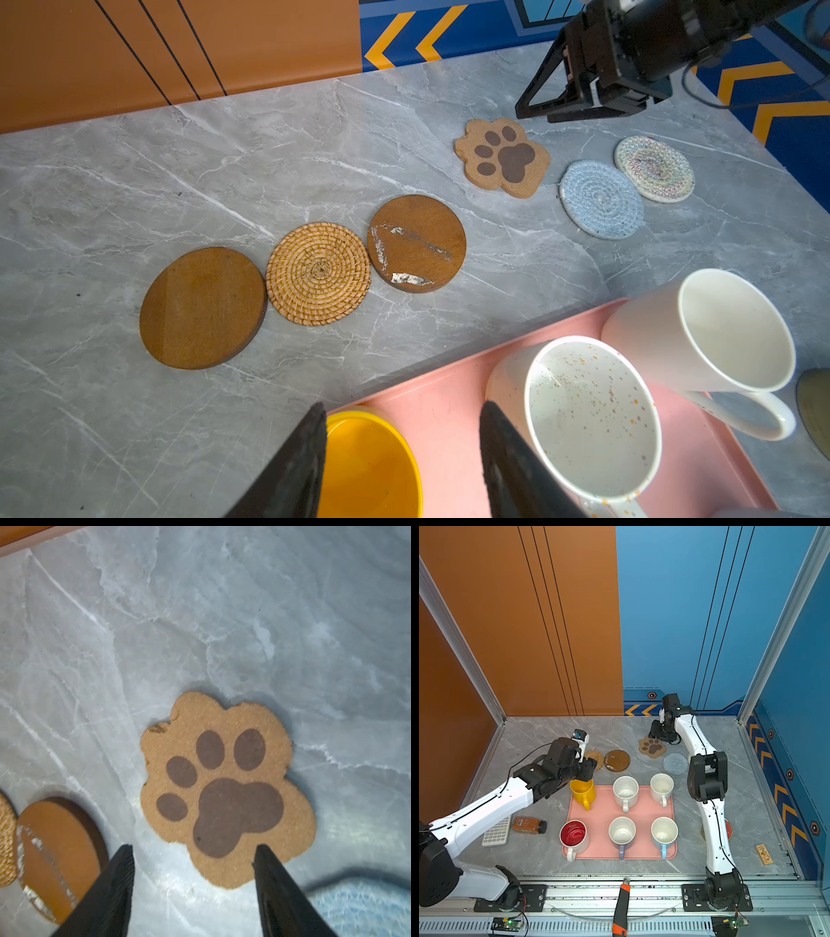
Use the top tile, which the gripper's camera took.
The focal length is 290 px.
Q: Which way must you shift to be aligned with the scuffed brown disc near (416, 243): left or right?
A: Right.
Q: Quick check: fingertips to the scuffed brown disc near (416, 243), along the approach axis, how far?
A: 22.6 centimeters.
